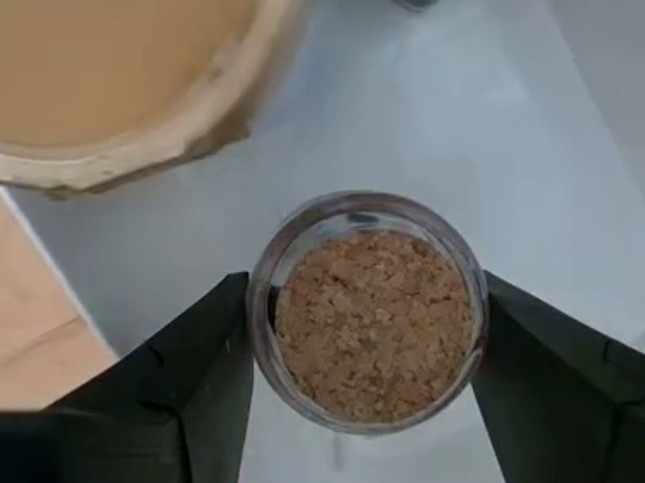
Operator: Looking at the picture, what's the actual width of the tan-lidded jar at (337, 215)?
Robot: Looks like 3.6 centimetres.
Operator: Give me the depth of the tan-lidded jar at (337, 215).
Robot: Roughly 8.7 centimetres from the viewpoint.
